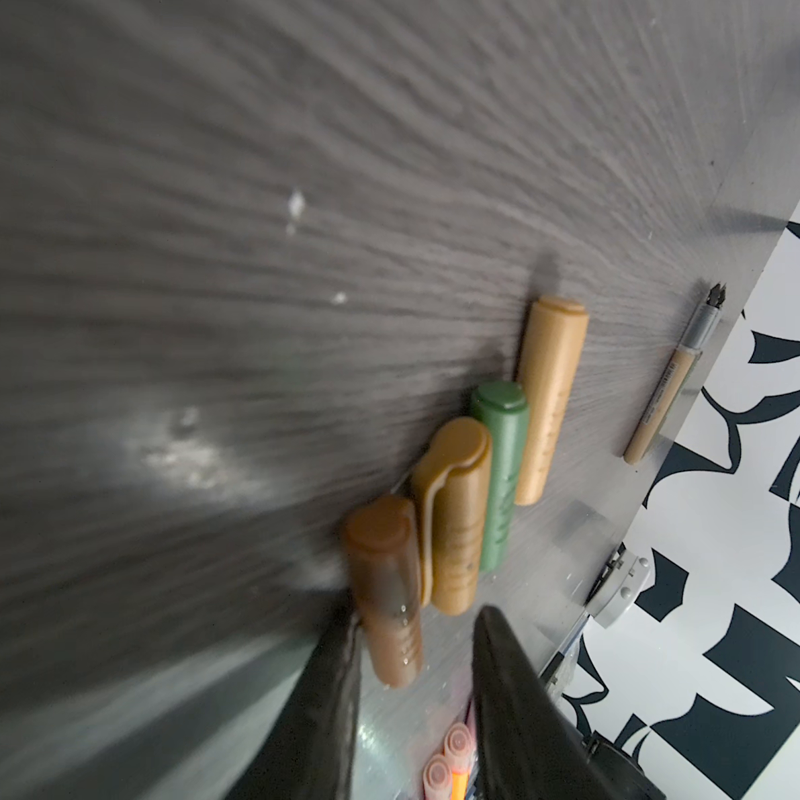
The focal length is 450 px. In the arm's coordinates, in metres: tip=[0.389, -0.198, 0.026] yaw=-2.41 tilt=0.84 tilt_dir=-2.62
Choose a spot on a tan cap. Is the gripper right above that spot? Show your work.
Tan cap: at (548, 399)
Where the gripper would land: (408, 636)
Gap right in the image ≈ 0.046 m
Gap up in the image ≈ 0.032 m
Image right, in the arm's axes = (cos(yaw), sin(yaw)) = (cos(-2.41), sin(-2.41)) = (-0.744, -0.668)
Image up, in the arm's axes = (-sin(yaw), cos(yaw)) = (0.668, -0.744)
Move = gap right * image right + gap up * image up = 0.046 * (-0.744, -0.668) + 0.032 * (0.668, -0.744) = (-0.013, -0.055) m
Goal = tip + move = (0.389, -0.198) + (-0.013, -0.055) = (0.376, -0.253) m
Length of the move = sqrt((-0.013)^2 + (-0.055)^2) = 0.057 m
Lined up (within 0.02 m)? 0.057 >= 0.02, so no
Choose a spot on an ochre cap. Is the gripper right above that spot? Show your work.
Ochre cap: at (454, 516)
Where the gripper would land: (408, 636)
Gap right in the image ≈ 0.014 m
Gap up in the image ≈ 0.024 m
Image right, in the arm's axes = (cos(yaw), sin(yaw)) = (cos(-2.41), sin(-2.41)) = (-0.744, -0.668)
Image up, in the arm's axes = (-sin(yaw), cos(yaw)) = (0.668, -0.744)
Move = gap right * image right + gap up * image up = 0.014 * (-0.744, -0.668) + 0.024 * (0.668, -0.744) = (0.006, -0.027) m
Goal = tip + move = (0.389, -0.198) + (0.006, -0.027) = (0.395, -0.225) m
Length of the move = sqrt(0.006^2 + (-0.027)^2) = 0.028 m
Lined up (within 0.02 m)? 0.028 >= 0.02, so no
